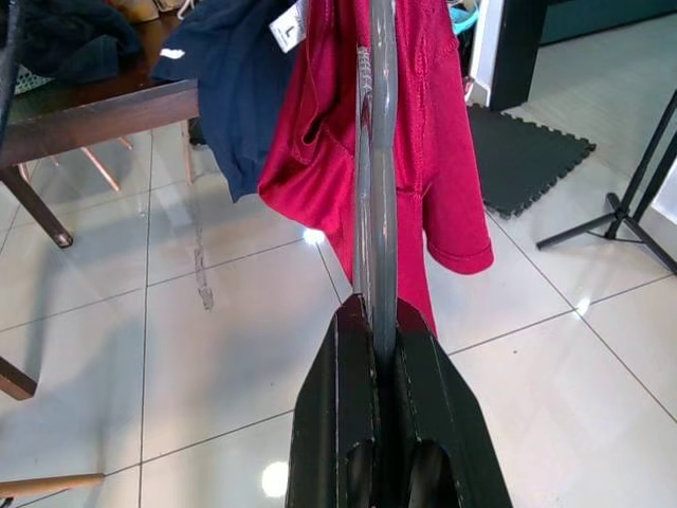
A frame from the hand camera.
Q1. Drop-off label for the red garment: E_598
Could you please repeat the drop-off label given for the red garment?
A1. The drop-off label for the red garment is E_598.

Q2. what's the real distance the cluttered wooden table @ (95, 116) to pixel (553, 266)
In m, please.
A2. 1.017

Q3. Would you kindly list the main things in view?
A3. Red garment, navy garment, table, gripper, dark floor mat, black stand, tiled floor

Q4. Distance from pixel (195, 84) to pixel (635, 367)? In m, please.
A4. 0.987

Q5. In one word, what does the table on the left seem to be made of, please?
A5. Wood

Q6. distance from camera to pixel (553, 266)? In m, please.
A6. 1.040

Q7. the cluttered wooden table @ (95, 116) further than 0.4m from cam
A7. Yes

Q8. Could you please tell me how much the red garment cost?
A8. I'm sorry, but the photo doesn't show what the red garment cost.

